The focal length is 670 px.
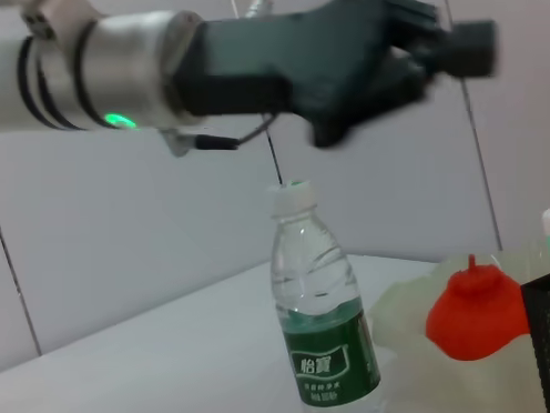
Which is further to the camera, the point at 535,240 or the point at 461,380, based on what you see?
the point at 535,240

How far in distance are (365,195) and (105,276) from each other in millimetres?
376

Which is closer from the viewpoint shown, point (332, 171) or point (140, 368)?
point (140, 368)

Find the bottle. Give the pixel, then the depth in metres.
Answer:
(321,343), 0.453 metres

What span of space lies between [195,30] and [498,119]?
40.6cm

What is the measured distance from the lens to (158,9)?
978mm

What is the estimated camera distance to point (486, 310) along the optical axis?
48.9 cm

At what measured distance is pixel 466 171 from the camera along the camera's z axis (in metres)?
0.742

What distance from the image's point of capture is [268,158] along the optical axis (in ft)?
3.487

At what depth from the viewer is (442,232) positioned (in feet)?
2.635

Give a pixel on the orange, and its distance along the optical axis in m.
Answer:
(475,313), 0.489 m

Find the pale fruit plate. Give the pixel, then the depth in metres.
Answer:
(409, 305), 0.560 metres

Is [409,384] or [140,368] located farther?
[140,368]

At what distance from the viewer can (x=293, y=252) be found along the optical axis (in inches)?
17.83

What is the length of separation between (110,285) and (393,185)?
1.360ft

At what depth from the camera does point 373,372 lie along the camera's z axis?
18.48 inches

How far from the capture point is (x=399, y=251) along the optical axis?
0.883 m

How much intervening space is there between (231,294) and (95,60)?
0.575 metres

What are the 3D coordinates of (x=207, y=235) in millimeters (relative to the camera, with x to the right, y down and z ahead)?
(-100, 44, 1013)

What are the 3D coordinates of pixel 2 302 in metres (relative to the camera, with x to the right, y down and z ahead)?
(-0.351, 0.123, 0.893)
